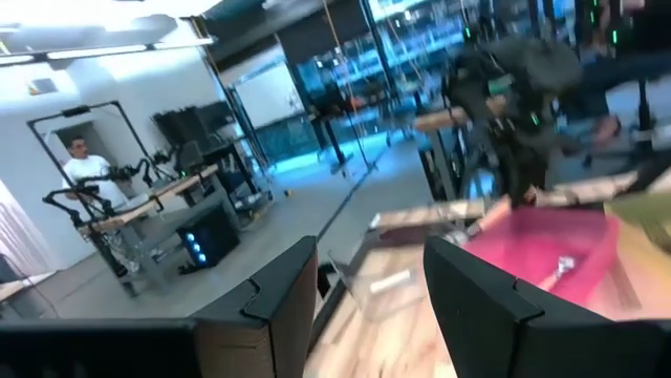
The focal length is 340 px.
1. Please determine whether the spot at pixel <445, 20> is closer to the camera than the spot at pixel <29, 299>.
No
